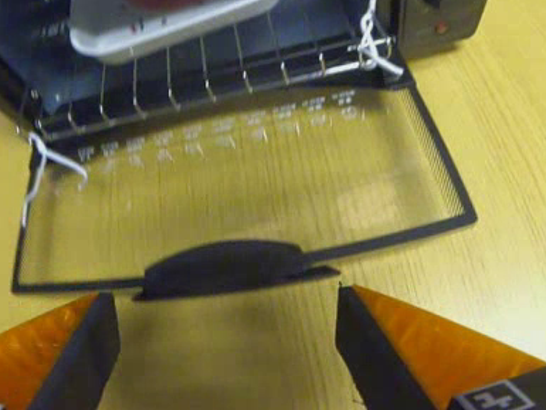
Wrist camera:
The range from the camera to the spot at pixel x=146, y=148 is 29 cm.
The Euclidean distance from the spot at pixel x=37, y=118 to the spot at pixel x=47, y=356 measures 20 cm.
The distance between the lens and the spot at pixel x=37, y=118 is 26 cm.
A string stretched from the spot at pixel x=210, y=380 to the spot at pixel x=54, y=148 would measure 20 cm.
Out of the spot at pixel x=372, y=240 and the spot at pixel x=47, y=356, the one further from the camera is the spot at pixel x=372, y=240.
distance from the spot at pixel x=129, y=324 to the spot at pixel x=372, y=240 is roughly 15 cm
